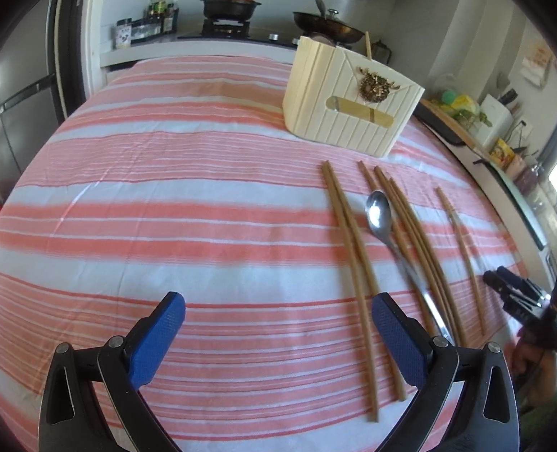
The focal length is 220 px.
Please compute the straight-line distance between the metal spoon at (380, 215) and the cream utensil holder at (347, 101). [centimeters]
Approximately 14.1cm
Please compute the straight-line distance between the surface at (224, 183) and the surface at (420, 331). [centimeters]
Approximately 17.4cm
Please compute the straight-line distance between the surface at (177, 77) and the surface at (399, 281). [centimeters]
Approximately 48.8cm
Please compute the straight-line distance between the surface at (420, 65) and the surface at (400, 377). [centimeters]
Approximately 118.1cm
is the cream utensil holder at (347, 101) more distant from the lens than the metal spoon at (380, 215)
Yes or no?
Yes
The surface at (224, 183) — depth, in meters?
Approximately 0.184m
